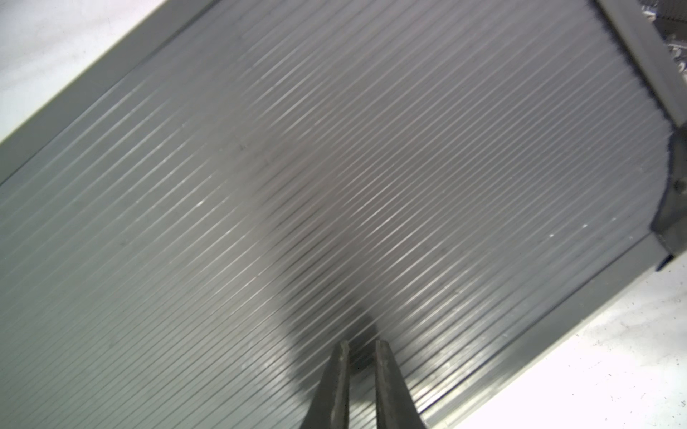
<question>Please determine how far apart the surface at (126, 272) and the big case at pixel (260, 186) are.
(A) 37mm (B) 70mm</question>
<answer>B</answer>
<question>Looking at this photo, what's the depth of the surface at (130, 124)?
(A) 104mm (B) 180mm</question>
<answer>A</answer>
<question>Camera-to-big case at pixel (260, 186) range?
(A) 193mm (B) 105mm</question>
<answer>B</answer>
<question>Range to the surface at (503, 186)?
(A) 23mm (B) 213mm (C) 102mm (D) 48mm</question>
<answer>C</answer>
